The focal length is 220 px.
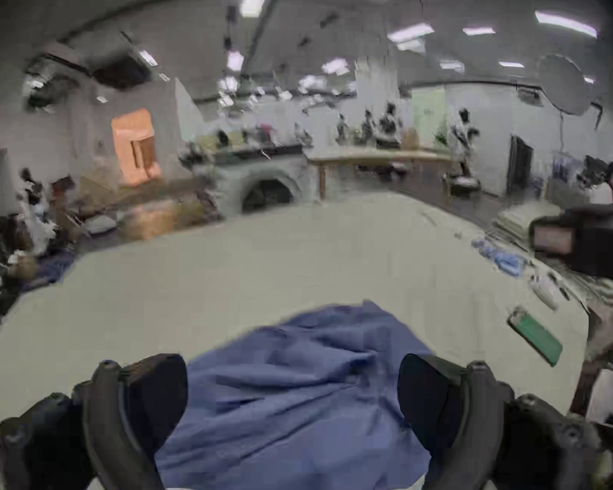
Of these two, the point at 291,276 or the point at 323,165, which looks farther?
the point at 323,165

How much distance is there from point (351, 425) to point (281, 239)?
1.813 feet

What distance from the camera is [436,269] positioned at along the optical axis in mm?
500

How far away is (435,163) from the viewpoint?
1.683 metres

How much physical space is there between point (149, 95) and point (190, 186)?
210.54 inches

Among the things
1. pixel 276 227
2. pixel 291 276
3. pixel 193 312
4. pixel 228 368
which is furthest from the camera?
pixel 276 227

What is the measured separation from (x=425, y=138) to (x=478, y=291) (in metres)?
5.119

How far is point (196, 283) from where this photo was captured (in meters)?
0.490

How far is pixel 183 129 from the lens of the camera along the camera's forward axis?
4823 millimetres

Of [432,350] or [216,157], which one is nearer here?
[432,350]

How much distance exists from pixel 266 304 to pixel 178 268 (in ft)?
1.024

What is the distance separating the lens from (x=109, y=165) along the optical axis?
393.1cm

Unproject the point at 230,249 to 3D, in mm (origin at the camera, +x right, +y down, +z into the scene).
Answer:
(-231, 14, 639)

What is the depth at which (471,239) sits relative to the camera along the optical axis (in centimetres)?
64.1

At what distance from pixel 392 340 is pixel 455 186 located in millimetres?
3726

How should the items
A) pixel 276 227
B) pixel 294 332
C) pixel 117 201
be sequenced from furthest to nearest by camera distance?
pixel 117 201 > pixel 276 227 > pixel 294 332

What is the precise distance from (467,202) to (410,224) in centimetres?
317.0

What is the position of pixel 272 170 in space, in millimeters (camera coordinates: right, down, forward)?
(-201, -457, 1266)

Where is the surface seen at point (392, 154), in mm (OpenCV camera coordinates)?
(754, -785, 1702)

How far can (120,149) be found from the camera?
13.238 ft

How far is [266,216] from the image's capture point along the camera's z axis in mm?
881

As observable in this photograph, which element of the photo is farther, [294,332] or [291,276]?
[291,276]

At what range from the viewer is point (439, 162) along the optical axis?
1702 mm
